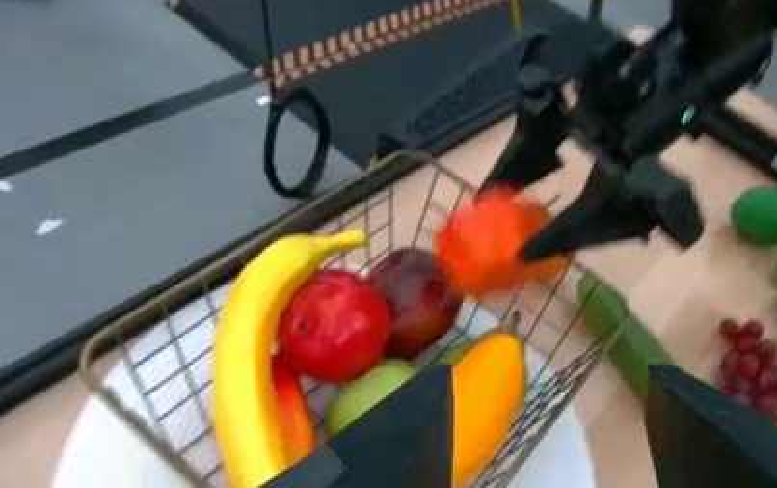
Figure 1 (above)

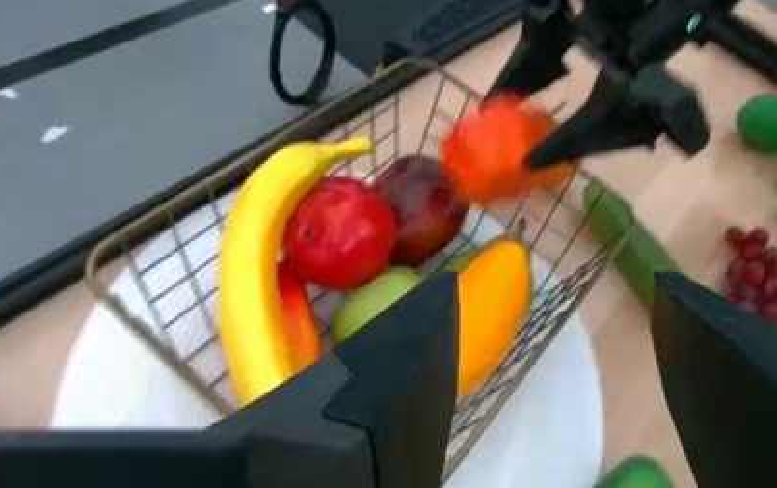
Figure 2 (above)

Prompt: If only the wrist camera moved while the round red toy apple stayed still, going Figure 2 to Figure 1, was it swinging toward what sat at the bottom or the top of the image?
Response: the top

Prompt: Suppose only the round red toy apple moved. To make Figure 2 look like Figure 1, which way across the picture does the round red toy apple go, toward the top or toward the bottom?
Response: toward the bottom

